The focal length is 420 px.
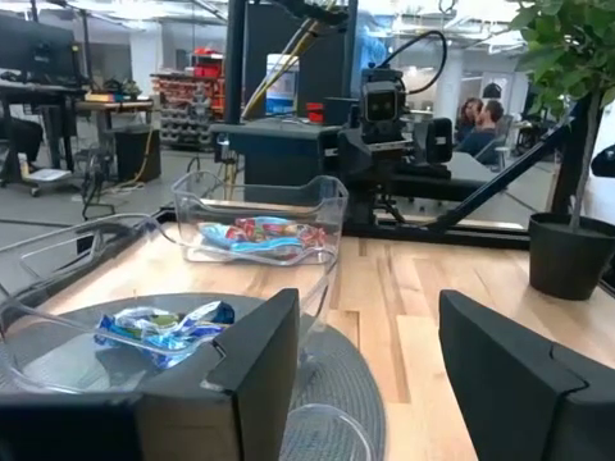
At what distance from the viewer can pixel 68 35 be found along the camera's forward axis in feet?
11.57

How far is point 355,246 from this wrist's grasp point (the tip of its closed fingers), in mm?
513

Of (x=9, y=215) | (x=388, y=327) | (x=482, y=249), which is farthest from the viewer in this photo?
(x=9, y=215)

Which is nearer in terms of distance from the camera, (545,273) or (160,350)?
(160,350)

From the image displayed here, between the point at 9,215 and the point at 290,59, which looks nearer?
the point at 290,59

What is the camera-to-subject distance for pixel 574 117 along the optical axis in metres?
0.60

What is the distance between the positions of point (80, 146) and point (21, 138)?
431mm

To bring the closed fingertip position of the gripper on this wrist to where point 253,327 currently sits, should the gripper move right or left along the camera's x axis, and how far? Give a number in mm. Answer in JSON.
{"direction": "left", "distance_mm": 27}

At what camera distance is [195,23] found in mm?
4203

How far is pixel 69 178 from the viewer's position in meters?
3.52

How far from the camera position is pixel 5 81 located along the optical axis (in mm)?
3461

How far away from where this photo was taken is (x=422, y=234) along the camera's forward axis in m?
0.69

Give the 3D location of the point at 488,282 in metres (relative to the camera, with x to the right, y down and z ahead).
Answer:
(0.238, 0.068, 0.529)

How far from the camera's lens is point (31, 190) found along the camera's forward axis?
3460 millimetres

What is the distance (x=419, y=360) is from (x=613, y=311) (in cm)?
28.6

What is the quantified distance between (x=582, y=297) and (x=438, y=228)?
0.24 m

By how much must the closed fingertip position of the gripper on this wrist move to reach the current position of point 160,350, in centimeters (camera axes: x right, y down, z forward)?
(-13.2, 7.5, 22.4)

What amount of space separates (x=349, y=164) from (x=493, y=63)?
11.147ft

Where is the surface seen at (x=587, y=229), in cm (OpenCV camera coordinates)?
(38.2, -0.1, 53.9)

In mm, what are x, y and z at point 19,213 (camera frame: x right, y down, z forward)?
(-2006, -120, 2997)

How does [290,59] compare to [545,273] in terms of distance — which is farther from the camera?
[290,59]

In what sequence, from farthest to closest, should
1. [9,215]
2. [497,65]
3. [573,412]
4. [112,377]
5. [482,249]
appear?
[497,65]
[9,215]
[482,249]
[112,377]
[573,412]

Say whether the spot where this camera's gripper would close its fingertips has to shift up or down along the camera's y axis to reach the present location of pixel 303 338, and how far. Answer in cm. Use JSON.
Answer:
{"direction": "down", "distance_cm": 7.6}

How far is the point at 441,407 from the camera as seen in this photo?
31.6 centimetres

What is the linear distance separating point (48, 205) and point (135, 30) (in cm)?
208.4

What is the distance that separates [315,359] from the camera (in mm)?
355

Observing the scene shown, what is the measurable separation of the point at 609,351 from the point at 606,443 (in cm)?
44.5
